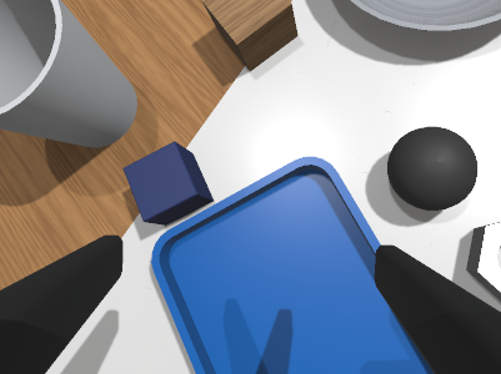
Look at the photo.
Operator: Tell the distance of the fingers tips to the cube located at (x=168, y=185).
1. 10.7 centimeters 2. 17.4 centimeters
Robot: 1
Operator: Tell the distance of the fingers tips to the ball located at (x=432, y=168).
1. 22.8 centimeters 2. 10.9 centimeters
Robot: 2
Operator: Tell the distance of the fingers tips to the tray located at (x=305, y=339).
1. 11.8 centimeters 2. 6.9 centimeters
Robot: 1
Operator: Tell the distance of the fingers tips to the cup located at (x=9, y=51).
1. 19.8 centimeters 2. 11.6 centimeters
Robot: 1
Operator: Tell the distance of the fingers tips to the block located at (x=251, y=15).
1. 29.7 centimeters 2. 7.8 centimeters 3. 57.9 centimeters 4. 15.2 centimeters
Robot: 4
